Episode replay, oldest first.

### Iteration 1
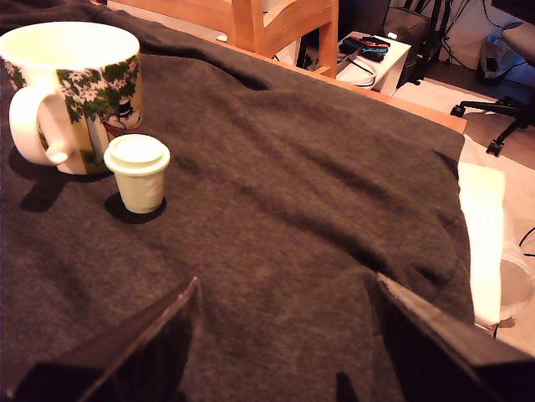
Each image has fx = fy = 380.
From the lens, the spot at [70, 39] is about 27 cm away.
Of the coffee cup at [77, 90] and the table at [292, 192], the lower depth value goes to the coffee cup.
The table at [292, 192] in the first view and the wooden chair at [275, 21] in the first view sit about 41 cm from each other.
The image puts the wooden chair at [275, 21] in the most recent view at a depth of 59 cm.

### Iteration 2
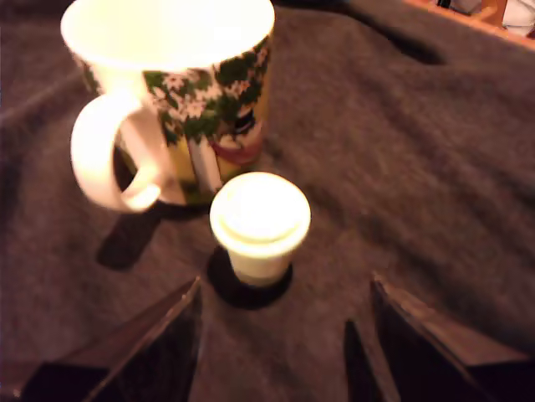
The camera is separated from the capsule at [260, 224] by 13 cm.
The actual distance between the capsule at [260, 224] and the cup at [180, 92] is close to 6 cm.
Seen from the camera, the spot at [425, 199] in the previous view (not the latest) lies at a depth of 29 cm.
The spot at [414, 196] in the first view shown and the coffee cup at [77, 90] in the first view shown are 24 cm apart.

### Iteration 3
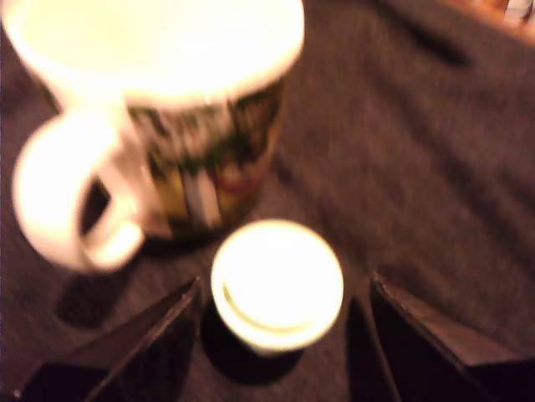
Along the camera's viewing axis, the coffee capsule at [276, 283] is 10 cm out.
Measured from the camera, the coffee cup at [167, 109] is 9 cm away.

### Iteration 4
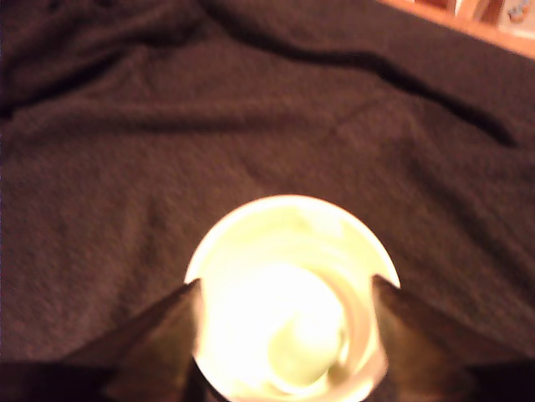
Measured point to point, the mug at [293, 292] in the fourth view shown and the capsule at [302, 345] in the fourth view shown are 2 cm apart.
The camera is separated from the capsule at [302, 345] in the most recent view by 15 cm.
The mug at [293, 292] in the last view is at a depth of 16 cm.
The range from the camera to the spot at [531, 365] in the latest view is 6 cm.
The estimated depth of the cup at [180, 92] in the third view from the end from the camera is 14 cm.
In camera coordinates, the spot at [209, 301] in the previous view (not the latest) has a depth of 14 cm.
